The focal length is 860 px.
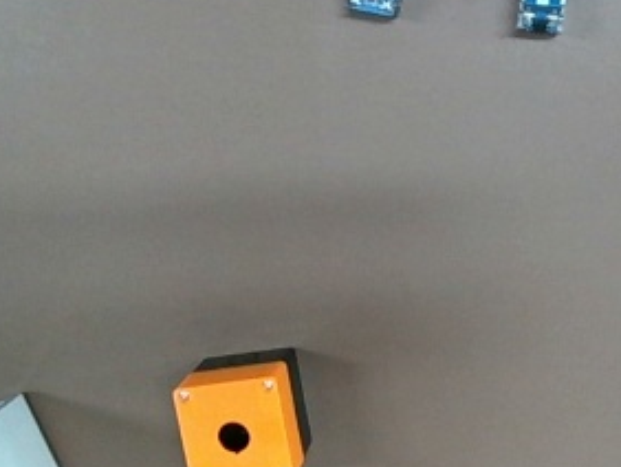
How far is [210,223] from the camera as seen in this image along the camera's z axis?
64.5cm

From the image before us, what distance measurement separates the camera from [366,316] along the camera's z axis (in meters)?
0.637

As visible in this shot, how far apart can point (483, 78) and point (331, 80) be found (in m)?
0.108

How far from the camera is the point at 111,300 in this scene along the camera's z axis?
0.671 metres

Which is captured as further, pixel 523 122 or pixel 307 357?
pixel 307 357

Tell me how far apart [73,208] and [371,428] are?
27.3 centimetres

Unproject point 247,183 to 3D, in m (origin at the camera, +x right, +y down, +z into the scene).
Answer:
(-0.043, -0.036, 0.634)

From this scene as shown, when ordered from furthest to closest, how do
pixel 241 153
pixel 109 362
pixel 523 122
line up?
pixel 109 362
pixel 241 153
pixel 523 122

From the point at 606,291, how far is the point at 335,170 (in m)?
0.215

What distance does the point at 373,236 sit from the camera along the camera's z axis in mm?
624

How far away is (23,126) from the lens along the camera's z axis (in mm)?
657

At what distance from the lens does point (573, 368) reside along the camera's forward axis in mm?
615

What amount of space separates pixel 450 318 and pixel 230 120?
0.704 ft

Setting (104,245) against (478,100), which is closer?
(478,100)

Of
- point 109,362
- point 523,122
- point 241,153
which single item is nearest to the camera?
point 523,122

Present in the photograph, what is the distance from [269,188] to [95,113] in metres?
0.136

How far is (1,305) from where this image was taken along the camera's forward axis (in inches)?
27.08

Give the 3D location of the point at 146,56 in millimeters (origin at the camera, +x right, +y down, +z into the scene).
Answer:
(-114, -127, 630)

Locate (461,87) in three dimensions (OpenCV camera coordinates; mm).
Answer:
(106, -103, 590)

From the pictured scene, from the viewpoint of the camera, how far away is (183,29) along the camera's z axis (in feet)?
2.037

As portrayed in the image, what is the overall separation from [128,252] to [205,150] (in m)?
0.096

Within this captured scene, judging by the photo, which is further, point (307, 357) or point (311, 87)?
point (307, 357)

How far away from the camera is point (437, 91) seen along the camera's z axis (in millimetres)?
594
